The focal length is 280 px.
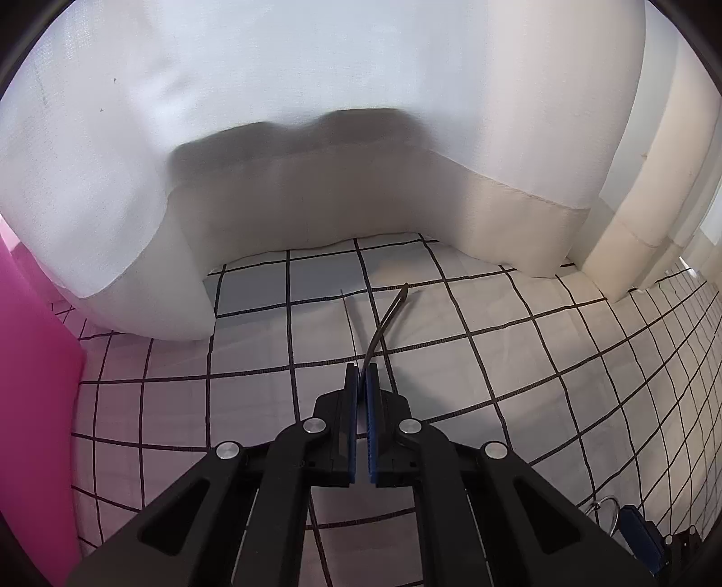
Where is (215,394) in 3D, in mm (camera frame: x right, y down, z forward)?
(-74, 46, 121)

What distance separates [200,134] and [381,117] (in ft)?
0.321

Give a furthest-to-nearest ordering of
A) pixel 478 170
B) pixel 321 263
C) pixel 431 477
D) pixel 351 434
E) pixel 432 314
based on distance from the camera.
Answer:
pixel 321 263 → pixel 432 314 → pixel 478 170 → pixel 351 434 → pixel 431 477

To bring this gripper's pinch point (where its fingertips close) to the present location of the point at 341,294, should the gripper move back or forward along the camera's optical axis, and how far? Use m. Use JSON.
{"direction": "forward", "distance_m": 0.027}

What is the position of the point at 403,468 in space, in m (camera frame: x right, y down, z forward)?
(0.012, 0.046, 0.067)

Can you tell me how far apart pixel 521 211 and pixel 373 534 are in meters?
0.169

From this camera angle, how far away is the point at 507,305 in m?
0.154

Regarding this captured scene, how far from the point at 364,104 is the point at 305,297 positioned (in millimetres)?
113

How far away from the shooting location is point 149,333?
0.417 feet

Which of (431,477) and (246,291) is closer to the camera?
(431,477)

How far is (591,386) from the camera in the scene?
0.119 m

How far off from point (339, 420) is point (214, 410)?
0.242ft

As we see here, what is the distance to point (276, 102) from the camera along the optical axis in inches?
4.27

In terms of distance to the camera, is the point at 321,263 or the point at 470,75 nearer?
the point at 470,75

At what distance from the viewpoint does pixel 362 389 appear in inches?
4.59

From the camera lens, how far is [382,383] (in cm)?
12.7

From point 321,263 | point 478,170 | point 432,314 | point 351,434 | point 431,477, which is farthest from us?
point 321,263

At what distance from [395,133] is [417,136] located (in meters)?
0.012

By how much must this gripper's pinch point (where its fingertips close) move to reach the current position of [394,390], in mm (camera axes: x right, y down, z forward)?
(15, 6, -6)

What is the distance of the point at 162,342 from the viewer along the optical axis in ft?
0.447

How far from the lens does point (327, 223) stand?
0.172 metres

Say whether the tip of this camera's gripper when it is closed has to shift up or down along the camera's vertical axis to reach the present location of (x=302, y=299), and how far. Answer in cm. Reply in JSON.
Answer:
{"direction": "up", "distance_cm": 3.7}

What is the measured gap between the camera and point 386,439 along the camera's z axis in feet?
0.252

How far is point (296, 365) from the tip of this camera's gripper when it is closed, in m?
0.032

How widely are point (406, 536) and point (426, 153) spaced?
0.622 feet

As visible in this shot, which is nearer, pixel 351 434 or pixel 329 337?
pixel 351 434

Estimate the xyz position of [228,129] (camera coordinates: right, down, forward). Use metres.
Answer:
(-0.069, -0.090, 0.112)
